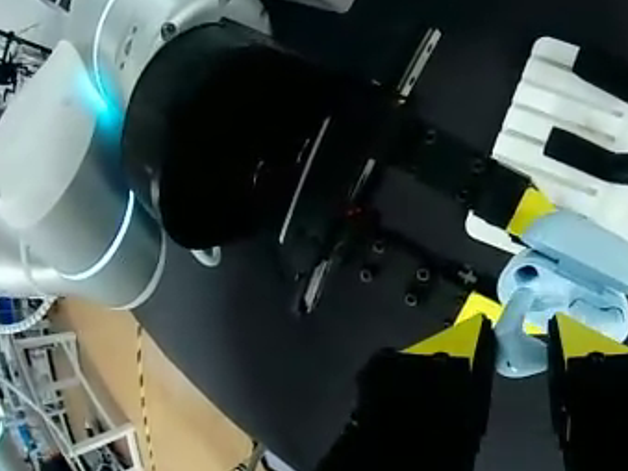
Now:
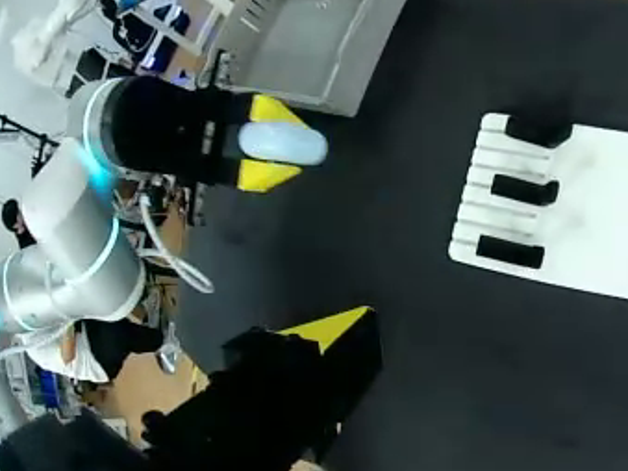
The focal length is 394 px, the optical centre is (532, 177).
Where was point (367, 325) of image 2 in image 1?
on the gripper
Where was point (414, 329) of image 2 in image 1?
[405, 321]
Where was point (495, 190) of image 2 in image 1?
[550, 149]
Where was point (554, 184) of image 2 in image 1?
out of view
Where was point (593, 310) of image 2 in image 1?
out of view
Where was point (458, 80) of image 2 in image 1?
out of view
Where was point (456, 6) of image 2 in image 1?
out of view
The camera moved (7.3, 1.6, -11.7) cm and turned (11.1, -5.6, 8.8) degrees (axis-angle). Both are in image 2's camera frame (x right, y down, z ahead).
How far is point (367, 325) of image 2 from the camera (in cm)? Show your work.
Same point in image 1: it moves with the camera, so can't triangulate
Estimated depth ≈ 9.6 cm
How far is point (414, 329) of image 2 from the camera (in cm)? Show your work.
Same point in image 1: (405, 321)
Lens distortion: too large to triangulate
Estimated depth ≈ 37.2 cm
